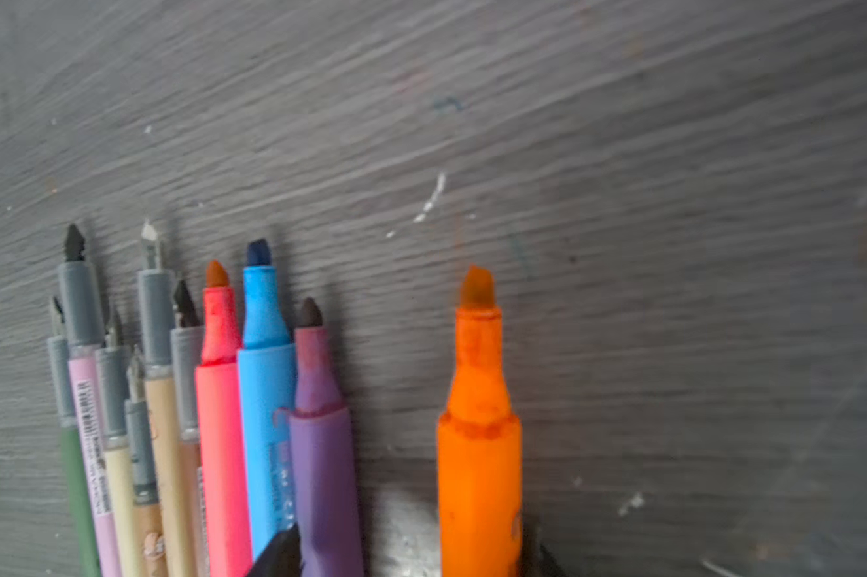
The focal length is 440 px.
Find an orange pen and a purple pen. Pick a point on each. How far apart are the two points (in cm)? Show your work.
Orange pen: at (479, 426), depth ≈ 7.7 cm
Purple pen: at (326, 500), depth ≈ 10.5 cm
Offset in the image plane ≈ 4.0 cm
Depth offset = 10.5 - 7.7 = 2.8 cm
Straight-line distance = √(offset in the image plane² + depth offset²) = √(4.0² + 2.8²) = 4.9 cm
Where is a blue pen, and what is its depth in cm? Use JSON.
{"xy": [265, 355], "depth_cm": 10.9}
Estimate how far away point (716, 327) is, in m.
0.079
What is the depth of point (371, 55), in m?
0.106
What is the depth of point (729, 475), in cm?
7.9
